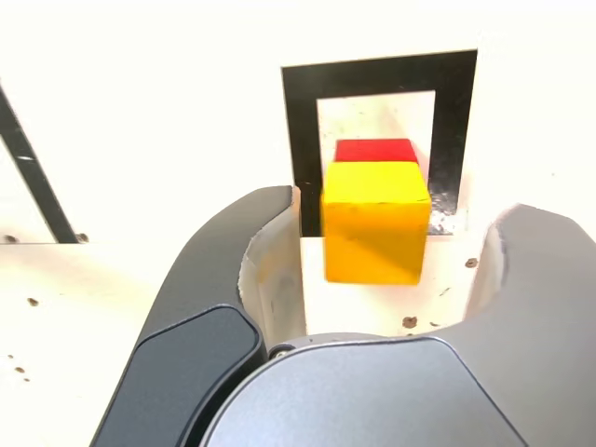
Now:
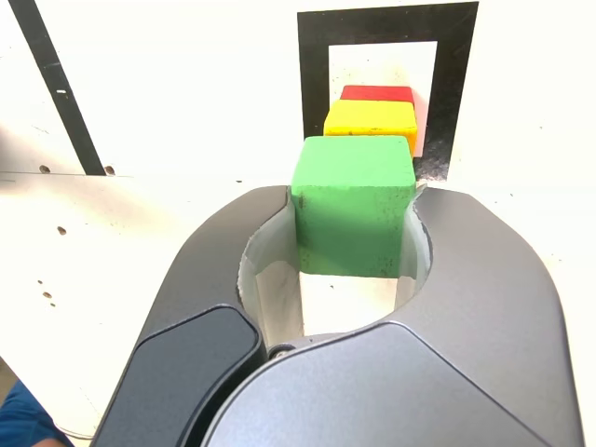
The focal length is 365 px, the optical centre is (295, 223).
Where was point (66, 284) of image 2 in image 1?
[40, 358]
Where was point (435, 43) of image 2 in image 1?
[433, 93]
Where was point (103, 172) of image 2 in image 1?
[76, 240]
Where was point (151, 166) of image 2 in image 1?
[128, 231]
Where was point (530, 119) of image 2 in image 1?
[540, 167]
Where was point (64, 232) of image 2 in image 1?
[36, 303]
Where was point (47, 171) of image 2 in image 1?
[13, 241]
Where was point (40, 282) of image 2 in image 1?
[11, 357]
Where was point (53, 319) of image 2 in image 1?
[27, 395]
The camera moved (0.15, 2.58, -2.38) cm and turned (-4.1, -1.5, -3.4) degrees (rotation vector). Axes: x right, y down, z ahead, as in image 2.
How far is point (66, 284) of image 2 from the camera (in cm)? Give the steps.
Match in image 1: (40, 358)
Lens distortion: small
Corrected for the turn = (40, 358) rotated by (4.1, 1.5, 3.4) degrees = (53, 313)
Shift in y = 313 - 284 = 29 px
Pixels from centre = 313 - 223 = 90 px
Depth = (focal length * move down - pixels from centre * move ahead) / shift = (365 * 2.58 - 90 * (-2.38)) / 29 = (941.7 - (-214.2)) / 29 = 1155.9 / 29 = 39.9 cm
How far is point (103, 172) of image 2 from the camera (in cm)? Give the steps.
Match in image 1: (76, 240)
Lens distortion: small
Corrected for the turn = (76, 240) rotated by (4.1, 1.5, 3.4) degrees = (89, 201)
Shift in y = 201 - 172 = 29 px
Pixels from centre = 201 - 223 = -22 px
Depth = (focal length * move down - pixels from centre * move ahead) / shift = (365 * 2.58 - (-22) * (-2.38)) / 29 = (941.7 - 52.36) / 29 = 889.34 / 29 = 30.7 cm
